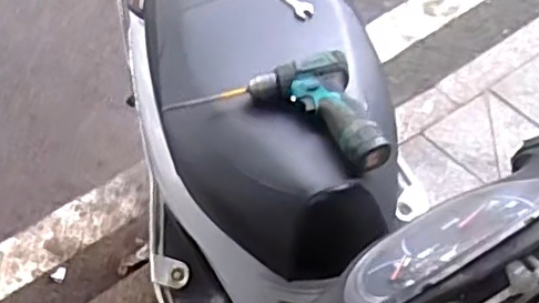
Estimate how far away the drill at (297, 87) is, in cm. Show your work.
Opposite edges: (173, 103), (374, 170)
Actual span ~ 30.1 cm
Span in the image = sqrt((374 - 173)**2 + (170 - 103)**2) = 212 px
Focal length ~ 660 px
Distance from the camera = focal length * actual span / span in the image = 660 * 30.1 / 212 = 93.7 cm
